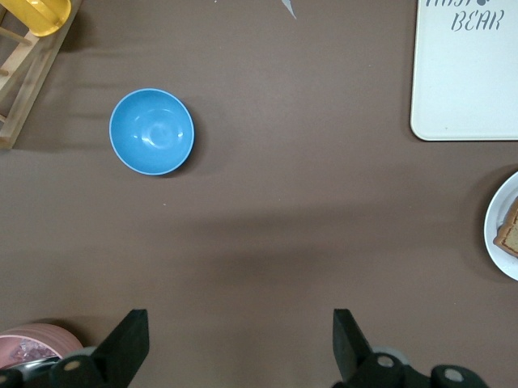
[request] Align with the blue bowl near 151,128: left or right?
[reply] Easy: left.
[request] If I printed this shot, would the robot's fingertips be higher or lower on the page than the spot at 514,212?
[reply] The robot's fingertips are lower in the shot.
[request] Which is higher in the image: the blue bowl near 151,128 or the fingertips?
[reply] The blue bowl near 151,128 is higher in the image.
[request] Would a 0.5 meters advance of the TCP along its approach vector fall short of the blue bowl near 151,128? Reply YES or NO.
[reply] NO.
